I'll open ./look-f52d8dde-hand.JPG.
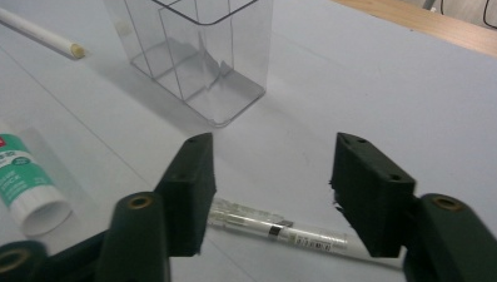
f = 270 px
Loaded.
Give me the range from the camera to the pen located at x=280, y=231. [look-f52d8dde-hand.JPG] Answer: 156 millimeters.
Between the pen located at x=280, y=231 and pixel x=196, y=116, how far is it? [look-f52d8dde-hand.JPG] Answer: 111 millimeters.
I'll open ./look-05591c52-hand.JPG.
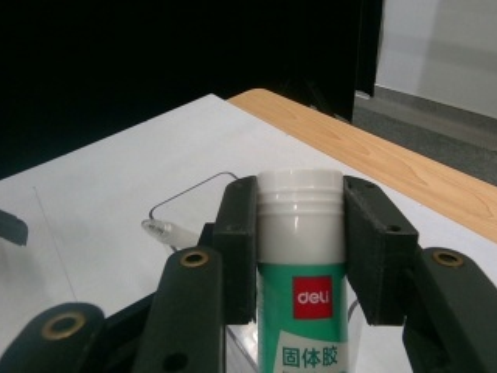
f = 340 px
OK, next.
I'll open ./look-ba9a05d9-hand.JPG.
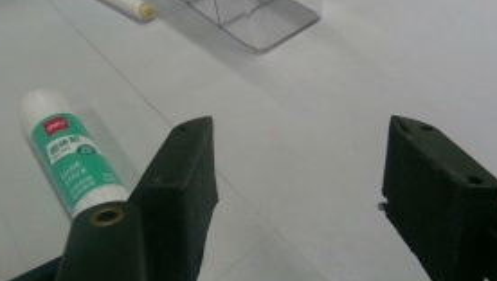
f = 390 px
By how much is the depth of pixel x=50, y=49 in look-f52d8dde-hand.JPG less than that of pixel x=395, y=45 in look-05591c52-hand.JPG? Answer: 1315 millimeters.
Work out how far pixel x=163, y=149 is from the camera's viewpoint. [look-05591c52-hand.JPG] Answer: 467 millimeters.
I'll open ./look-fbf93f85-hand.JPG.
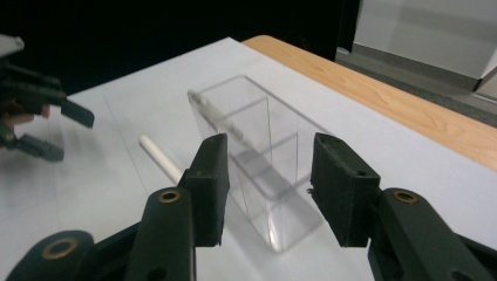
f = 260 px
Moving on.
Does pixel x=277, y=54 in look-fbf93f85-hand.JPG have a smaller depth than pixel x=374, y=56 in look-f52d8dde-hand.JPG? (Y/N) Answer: N.
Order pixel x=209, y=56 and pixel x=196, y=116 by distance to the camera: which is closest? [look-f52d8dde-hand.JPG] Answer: Pixel x=209, y=56.
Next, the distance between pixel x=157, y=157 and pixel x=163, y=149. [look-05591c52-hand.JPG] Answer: 19 millimeters.
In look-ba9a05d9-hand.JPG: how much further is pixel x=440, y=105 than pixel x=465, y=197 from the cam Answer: 139 millimeters.
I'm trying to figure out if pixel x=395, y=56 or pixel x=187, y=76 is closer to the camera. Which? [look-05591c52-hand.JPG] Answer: Pixel x=187, y=76.
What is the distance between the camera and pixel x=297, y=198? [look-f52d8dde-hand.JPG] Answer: 177 millimeters.
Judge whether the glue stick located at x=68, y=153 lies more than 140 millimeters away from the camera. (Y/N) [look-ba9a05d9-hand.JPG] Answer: Y.
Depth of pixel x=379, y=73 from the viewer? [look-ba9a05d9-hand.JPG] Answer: 228 millimeters.
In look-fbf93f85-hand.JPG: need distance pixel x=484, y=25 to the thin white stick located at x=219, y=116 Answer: 1568 millimeters.
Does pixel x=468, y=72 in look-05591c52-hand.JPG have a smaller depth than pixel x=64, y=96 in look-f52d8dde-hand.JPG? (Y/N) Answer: N.
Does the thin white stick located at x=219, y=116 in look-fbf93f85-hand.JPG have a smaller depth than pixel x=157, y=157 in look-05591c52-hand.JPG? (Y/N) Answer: Y.
